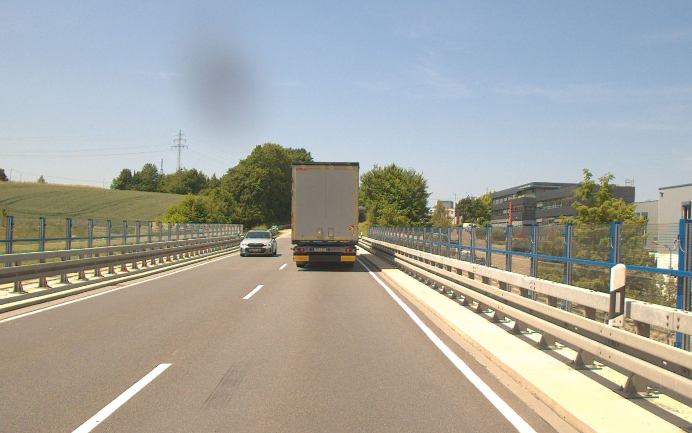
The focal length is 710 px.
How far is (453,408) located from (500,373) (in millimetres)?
1866

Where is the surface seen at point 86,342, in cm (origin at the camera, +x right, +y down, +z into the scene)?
(-365, 169, 995)

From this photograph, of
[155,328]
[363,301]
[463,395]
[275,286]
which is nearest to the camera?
[463,395]

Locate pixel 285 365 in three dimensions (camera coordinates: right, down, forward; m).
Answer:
(-0.71, 1.67, 8.29)

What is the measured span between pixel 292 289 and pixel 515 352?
10.6 metres

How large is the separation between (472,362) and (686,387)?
366 centimetres

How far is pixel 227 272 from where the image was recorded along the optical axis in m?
25.0

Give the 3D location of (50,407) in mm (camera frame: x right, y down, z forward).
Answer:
(-2638, 1623, 6295)

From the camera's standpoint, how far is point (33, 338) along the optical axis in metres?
10.2

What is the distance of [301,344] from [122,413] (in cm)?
401

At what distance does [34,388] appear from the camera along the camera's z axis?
22.8ft

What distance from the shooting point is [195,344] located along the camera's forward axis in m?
9.69

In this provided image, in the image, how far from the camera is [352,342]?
1019 cm

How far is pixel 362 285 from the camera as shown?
19.7 metres

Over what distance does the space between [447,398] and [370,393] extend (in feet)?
2.48

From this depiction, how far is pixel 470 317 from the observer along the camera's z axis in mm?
12229

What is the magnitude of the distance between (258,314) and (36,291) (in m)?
6.26

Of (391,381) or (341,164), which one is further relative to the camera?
(341,164)

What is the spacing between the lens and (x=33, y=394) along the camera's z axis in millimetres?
6961

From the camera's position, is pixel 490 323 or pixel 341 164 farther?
pixel 341 164

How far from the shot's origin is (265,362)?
8488 millimetres

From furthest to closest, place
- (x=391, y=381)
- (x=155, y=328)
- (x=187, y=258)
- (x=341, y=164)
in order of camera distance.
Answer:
(x=187, y=258)
(x=341, y=164)
(x=155, y=328)
(x=391, y=381)

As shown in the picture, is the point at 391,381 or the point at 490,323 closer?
the point at 391,381
